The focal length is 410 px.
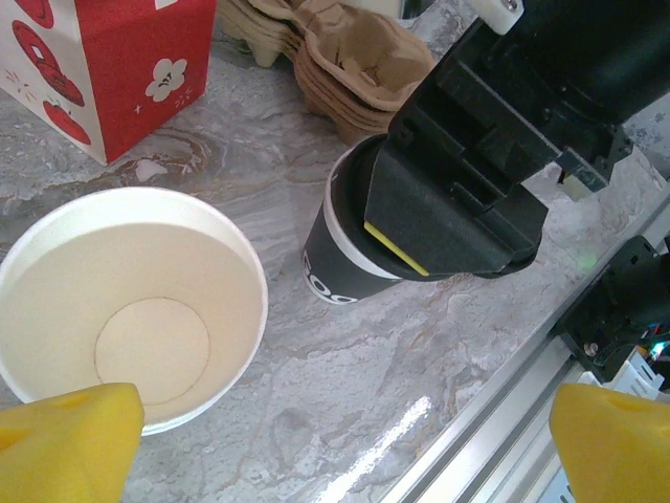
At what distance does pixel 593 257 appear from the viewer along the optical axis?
17.69 inches

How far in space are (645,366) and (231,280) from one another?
44.3cm

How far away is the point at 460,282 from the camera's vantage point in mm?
373

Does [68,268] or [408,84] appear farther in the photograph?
[408,84]

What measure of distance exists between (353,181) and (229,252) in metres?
0.078

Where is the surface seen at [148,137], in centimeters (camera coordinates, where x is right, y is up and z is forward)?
(-15.1, 9.0, 32.1)

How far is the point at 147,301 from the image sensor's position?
0.791 ft

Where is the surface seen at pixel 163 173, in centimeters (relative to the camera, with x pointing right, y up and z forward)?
(-13.6, 6.0, 31.5)

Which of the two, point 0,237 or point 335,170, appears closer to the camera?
point 335,170

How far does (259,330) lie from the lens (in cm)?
15.2

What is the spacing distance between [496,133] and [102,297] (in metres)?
0.194

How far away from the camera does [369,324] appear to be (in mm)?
327

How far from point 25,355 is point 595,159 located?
0.196 meters

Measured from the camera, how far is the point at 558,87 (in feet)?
0.407

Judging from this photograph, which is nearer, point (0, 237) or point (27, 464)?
point (27, 464)

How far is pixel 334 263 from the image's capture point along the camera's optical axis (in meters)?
0.249

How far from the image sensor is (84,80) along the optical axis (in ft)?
0.752
